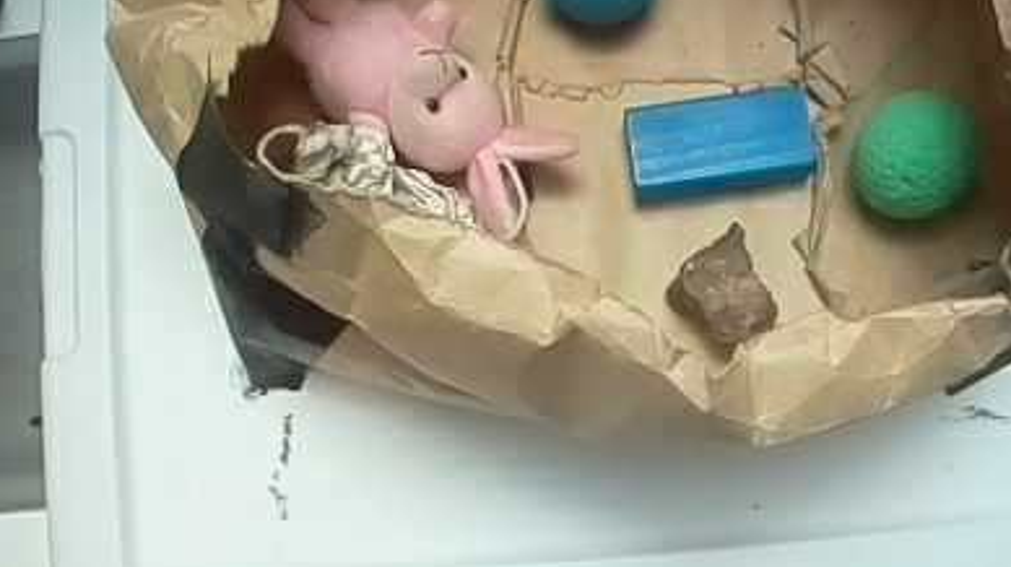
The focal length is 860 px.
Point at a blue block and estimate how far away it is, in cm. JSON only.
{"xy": [721, 141], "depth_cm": 28.5}
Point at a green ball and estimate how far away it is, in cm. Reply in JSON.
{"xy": [918, 152], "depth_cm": 26.3}
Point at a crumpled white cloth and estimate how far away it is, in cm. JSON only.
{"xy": [362, 162], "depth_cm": 25.7}
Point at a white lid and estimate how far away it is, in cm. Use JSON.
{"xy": [630, 516], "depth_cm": 28.9}
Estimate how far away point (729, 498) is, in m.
0.289
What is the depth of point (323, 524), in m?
0.290
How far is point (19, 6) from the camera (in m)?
0.310
